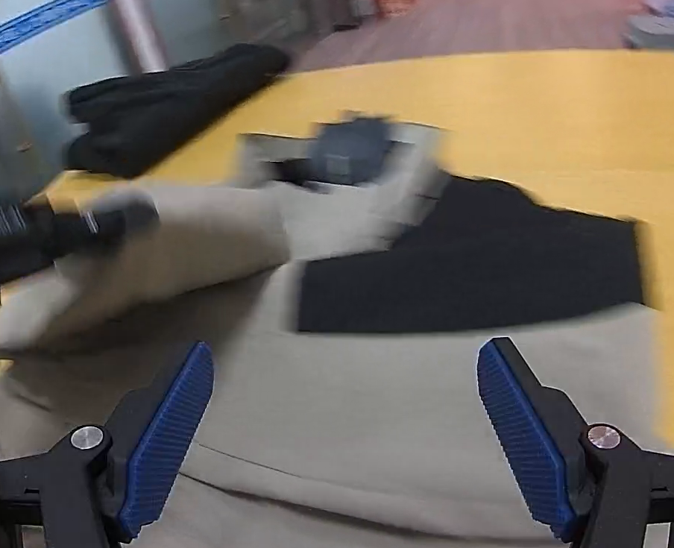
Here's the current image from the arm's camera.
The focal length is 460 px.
Question: Of the rumpled black garment at pixel (165,106) and the point at pixel (367,449), which one is farther from the camera?
Answer: The rumpled black garment

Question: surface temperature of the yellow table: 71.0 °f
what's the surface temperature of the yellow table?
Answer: the yellow table's surface temperature is 71.0 °f.

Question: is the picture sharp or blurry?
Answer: pretty blurry, especially around the fabric

Question: How much farther from the viewer is pixel (255,319) than pixel (567,432)?
Answer: 26.8 cm

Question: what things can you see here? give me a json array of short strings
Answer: ["beige cloth", "black cloth", "yellow tabletop", "gripper fingers with blue pads", "dark gripper or tool at the left", "floor in the background"]

Question: farther from camera: pixel (173,383) or pixel (62,125)?
Answer: Pixel (62,125)

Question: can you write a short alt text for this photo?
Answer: a gripper with blue-padded fingers over beige and black fabric on a yellow table.

